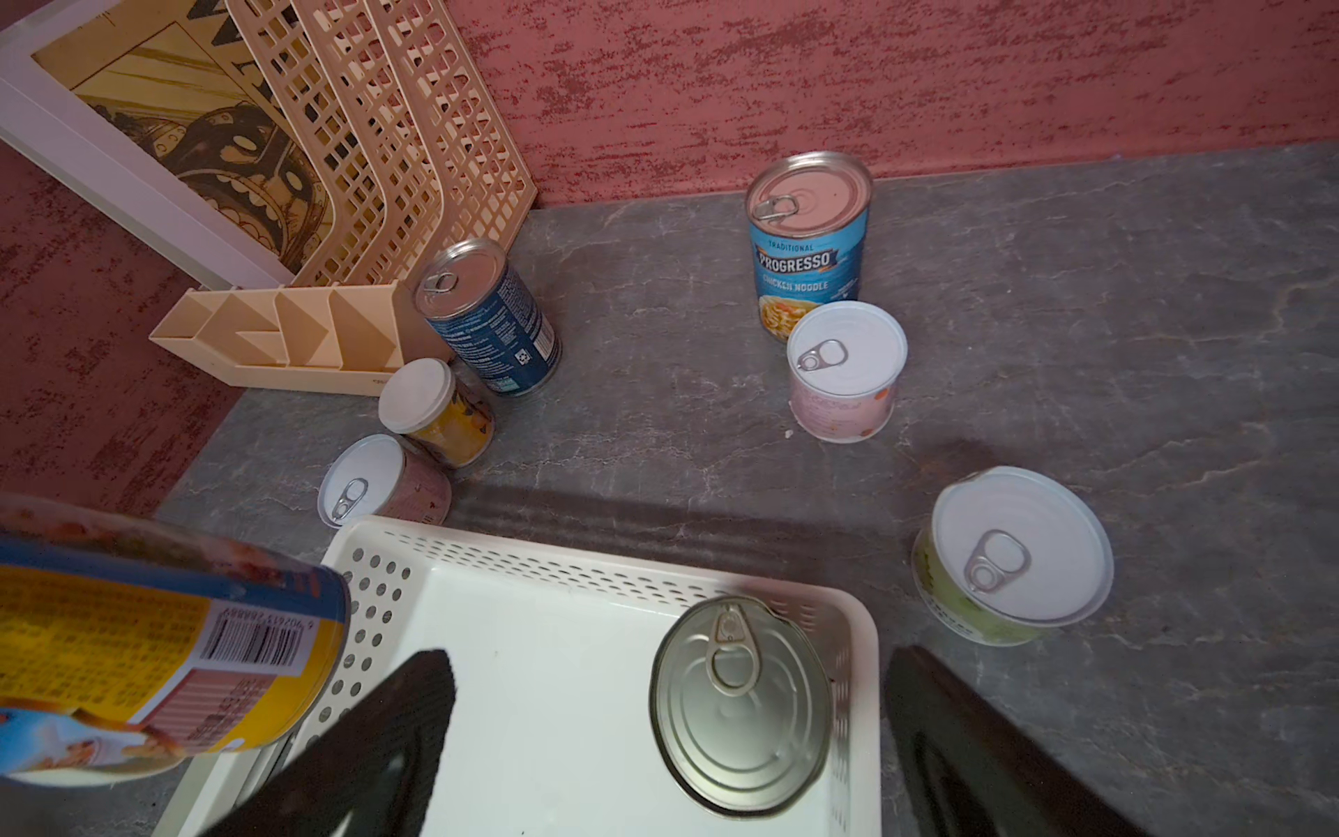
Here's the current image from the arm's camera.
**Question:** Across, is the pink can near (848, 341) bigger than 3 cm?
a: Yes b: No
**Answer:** a

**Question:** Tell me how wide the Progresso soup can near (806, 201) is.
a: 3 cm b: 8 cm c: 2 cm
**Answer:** b

